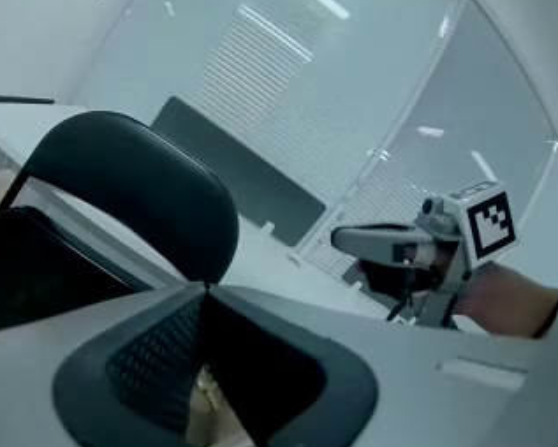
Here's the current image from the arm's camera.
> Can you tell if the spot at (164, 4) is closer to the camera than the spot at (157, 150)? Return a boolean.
false
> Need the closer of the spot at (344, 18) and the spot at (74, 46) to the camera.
the spot at (344, 18)
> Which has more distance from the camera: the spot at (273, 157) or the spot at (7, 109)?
the spot at (273, 157)
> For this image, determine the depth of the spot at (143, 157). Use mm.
427 millimeters
